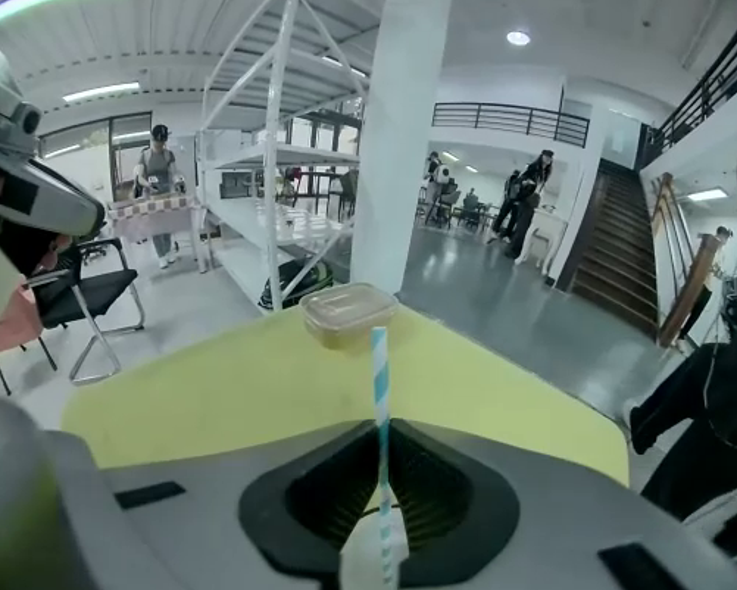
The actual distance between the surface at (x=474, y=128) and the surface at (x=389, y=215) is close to 627.3 cm.
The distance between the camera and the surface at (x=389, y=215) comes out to 110.5 cm.
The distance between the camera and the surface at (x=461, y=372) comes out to 31.7 cm.
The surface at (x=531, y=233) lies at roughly 244.5 cm from the camera.
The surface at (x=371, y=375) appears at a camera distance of 30.4 cm.
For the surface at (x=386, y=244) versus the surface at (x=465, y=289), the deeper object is the surface at (x=465, y=289).
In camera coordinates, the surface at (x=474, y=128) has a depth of 494.7 cm.
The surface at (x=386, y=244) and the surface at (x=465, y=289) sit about 87.5 cm from each other.
